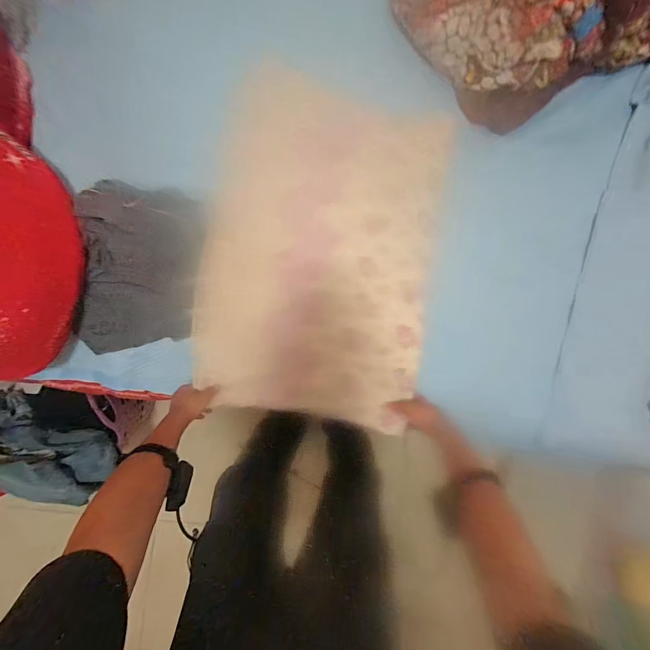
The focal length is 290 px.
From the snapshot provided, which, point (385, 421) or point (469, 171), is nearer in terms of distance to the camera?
point (385, 421)

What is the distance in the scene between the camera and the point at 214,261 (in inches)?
25.35

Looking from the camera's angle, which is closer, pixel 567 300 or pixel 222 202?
pixel 222 202

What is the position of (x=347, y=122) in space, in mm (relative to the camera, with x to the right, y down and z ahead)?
(48, -428, 620)

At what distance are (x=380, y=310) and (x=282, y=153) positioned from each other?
40.3cm

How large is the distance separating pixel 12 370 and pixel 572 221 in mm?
1320

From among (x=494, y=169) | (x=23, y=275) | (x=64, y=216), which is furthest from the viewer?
(x=494, y=169)

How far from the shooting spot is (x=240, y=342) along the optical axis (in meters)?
0.701

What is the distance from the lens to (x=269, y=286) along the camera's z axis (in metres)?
0.698

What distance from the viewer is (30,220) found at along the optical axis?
53.3cm

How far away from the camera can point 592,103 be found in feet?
2.446

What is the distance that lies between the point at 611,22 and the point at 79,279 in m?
1.224

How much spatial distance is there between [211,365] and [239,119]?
51.7 centimetres

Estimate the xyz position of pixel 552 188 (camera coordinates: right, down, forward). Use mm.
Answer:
(610, -366, 789)

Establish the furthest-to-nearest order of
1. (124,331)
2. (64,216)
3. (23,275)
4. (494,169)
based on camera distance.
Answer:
(494,169) > (124,331) > (64,216) > (23,275)

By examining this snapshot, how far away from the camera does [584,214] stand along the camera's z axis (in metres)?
0.775

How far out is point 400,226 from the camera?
0.657 m

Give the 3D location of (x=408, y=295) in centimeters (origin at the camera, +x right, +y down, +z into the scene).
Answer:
(18.9, -6.6, 66.7)

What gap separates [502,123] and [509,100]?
0.046m

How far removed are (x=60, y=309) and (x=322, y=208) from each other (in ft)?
1.906

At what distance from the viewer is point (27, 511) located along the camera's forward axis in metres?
1.090

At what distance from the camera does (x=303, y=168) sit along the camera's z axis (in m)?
0.646

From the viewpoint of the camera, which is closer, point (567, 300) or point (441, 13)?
point (441, 13)
